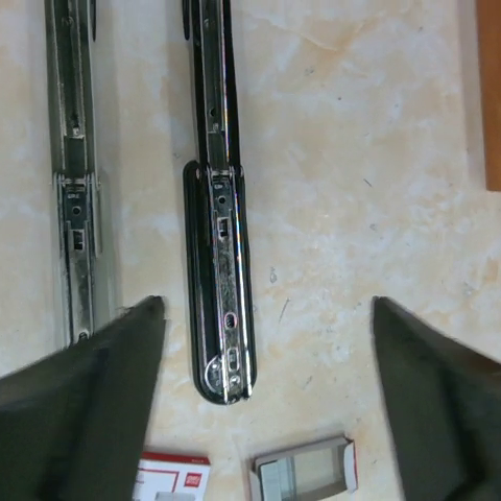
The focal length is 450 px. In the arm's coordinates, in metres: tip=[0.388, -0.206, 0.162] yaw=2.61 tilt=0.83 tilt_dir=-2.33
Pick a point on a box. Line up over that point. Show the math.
Box: pixel (305, 474)
Where the gripper would land: (220, 270)
Gap right in the picture ≈ 0.065 m
Gap up in the picture ≈ -0.154 m
Picture right, in the arm's axes = (cos(yaw), sin(yaw)) = (cos(2.61), sin(2.61)) = (-0.862, 0.507)
Picture up, in the arm's axes = (-sin(yaw), cos(yaw)) = (-0.507, -0.862)
Move = gap right × picture right + gap up × picture up = 0.065 × (-0.862, 0.507) + (-0.154) × (-0.507, -0.862) = (0.022, 0.166) m
Goal = tip + move = (0.388, -0.206) + (0.022, 0.166) = (0.410, -0.040) m
Length of the move = √(0.022² + 0.166²) = 0.167 m
Already lined up (within 0.02 m)? 0.167 ≥ 0.02, so no
